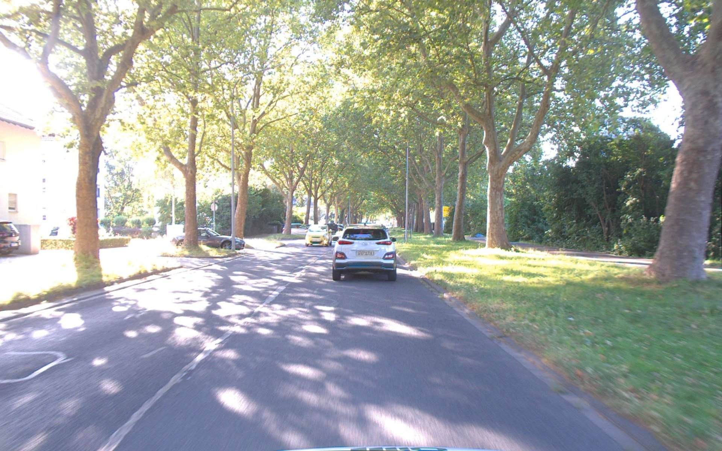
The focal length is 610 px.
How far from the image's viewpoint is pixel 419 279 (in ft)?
57.1

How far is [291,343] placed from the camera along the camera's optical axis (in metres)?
7.88

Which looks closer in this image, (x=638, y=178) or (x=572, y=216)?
(x=638, y=178)

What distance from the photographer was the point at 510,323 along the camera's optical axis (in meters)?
8.90

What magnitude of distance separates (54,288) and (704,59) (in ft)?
43.7

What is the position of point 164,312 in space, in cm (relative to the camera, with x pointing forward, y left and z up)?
(1048, 349, -149)

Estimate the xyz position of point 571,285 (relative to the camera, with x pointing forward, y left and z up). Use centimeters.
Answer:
(1237, -416, -124)

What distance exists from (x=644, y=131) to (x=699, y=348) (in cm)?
2311

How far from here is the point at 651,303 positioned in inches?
377

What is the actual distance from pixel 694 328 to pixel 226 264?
720 inches

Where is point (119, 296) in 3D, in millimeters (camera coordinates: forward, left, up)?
(12758, 5192, -1500)

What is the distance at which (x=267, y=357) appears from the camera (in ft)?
22.9

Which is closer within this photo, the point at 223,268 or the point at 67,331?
the point at 67,331

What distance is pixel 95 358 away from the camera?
275 inches

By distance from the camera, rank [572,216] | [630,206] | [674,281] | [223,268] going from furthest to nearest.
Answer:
[572,216] → [630,206] → [223,268] → [674,281]

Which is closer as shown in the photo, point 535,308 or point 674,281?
point 535,308

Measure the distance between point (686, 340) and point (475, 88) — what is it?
2047cm

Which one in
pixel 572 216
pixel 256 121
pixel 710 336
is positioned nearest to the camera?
pixel 710 336

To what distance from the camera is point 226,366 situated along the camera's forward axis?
6.54 metres

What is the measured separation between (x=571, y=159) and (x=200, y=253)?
22252 millimetres

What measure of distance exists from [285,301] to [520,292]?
4645 mm

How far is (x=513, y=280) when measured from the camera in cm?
1416

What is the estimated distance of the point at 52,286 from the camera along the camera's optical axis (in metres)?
12.8
